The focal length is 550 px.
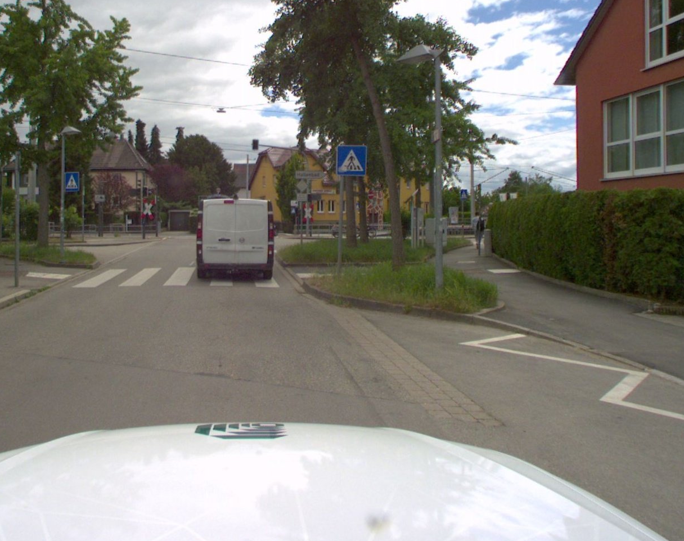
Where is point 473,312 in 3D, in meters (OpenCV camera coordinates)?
(1.77, 0.57, 8.54)

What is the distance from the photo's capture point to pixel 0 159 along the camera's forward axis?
16360 millimetres

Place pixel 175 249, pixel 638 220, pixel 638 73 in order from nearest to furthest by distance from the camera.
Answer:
pixel 638 220 → pixel 638 73 → pixel 175 249

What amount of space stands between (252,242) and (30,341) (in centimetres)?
651

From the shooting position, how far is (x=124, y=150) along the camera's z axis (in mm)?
64017

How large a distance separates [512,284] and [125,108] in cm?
1526

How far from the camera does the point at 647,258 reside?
9736 mm

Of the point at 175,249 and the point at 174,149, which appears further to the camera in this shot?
the point at 174,149

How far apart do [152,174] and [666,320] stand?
205 ft

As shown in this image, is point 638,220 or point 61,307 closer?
point 61,307

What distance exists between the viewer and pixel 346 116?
1871 cm

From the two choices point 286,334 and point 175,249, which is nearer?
point 286,334

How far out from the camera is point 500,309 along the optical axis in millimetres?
9084

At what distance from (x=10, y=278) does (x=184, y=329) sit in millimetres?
7130

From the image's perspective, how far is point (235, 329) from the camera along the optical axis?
725 centimetres

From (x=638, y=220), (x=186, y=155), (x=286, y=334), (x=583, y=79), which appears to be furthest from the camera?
(x=186, y=155)

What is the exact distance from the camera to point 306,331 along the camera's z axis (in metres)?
7.36

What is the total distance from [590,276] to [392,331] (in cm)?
538

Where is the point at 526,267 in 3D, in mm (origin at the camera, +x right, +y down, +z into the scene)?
(4292, -140, 14687)

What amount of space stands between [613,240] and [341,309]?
4.97 meters

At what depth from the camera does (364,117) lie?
21586mm

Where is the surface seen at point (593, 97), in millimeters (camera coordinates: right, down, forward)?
(7095, -5084, 17422)

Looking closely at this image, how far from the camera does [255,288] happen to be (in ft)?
37.5
